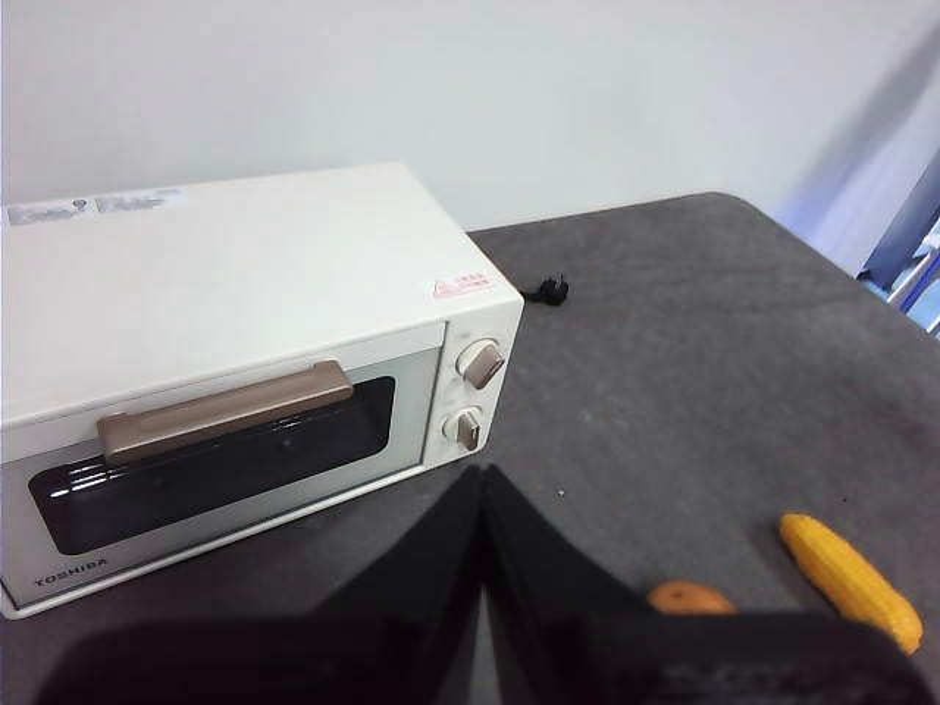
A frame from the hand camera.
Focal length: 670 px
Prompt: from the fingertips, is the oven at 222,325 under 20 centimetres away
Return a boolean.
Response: false

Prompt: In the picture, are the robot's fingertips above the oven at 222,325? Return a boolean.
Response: false

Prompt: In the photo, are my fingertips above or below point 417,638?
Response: above

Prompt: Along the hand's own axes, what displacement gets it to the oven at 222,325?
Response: 15.8 centimetres to the left / 5.5 centimetres down / 28.1 centimetres forward

